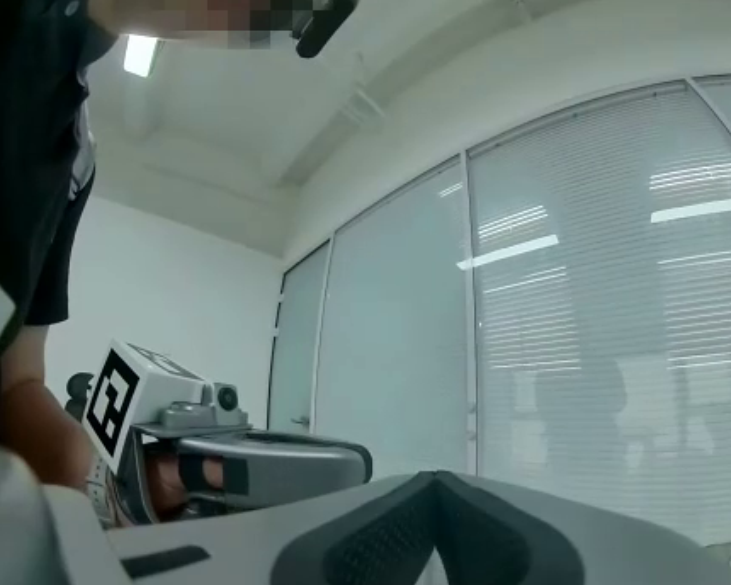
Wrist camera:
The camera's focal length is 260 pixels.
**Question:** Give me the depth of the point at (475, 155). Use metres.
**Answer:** 1.146 metres

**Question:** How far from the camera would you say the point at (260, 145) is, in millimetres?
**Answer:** 2645 millimetres

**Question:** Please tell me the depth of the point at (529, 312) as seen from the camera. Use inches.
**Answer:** 28.4 inches

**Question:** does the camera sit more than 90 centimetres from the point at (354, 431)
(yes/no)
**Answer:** yes

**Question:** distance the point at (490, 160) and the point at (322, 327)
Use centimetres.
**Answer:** 136.3 centimetres

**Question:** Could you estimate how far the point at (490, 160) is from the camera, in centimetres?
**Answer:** 106.4 centimetres

